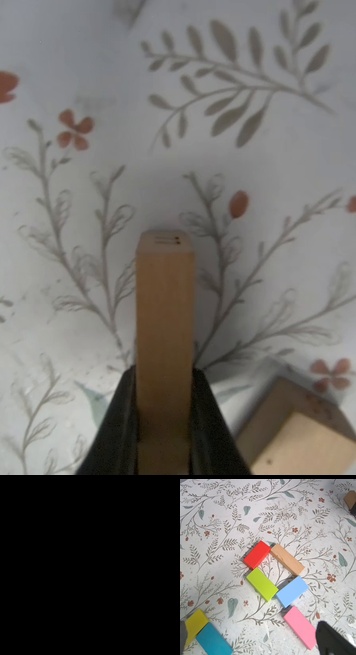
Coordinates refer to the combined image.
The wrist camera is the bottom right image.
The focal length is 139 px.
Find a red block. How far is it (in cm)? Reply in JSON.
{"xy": [257, 554], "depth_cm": 29.4}
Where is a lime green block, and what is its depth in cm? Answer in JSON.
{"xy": [262, 584], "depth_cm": 26.6}
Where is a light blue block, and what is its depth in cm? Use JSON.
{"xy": [292, 591], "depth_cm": 26.1}
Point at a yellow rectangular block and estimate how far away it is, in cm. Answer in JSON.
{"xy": [196, 623], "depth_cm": 23.7}
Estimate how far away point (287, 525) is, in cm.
34.6
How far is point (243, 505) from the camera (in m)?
0.38
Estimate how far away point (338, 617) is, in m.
0.26
